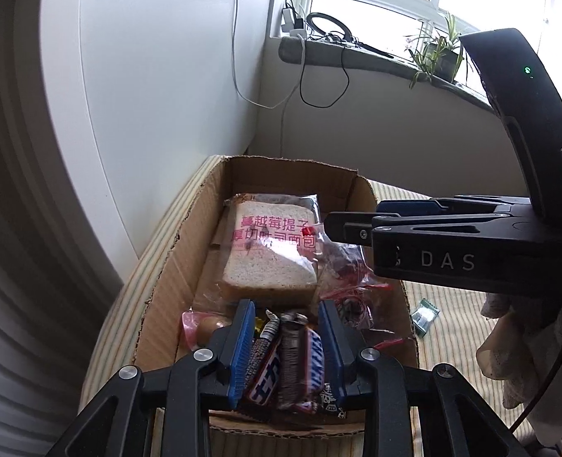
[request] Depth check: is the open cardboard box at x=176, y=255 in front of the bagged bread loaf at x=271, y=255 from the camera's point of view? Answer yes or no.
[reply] yes
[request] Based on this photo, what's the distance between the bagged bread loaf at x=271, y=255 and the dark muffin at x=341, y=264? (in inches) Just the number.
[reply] 2.4
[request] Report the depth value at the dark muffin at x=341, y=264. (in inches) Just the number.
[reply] 7.5
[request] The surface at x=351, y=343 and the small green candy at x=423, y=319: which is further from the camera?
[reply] small green candy at x=423, y=319
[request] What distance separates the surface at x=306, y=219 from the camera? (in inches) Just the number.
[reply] 9.4
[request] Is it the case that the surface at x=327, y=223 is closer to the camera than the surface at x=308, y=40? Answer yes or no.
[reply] yes
